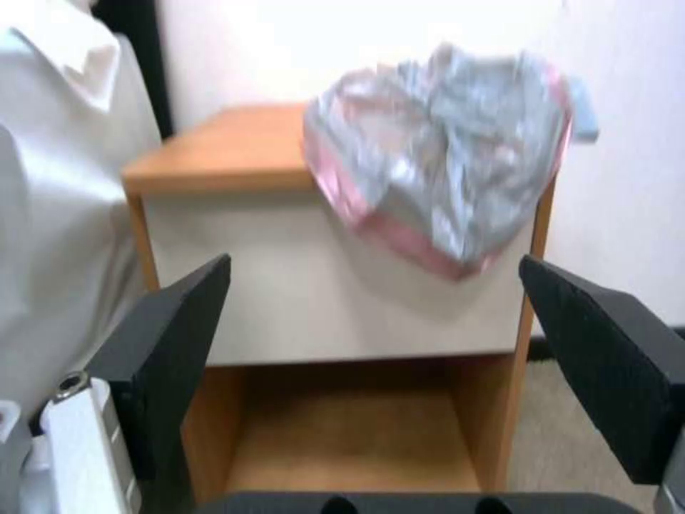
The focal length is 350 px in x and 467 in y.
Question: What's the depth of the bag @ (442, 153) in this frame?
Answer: 26.1 centimeters

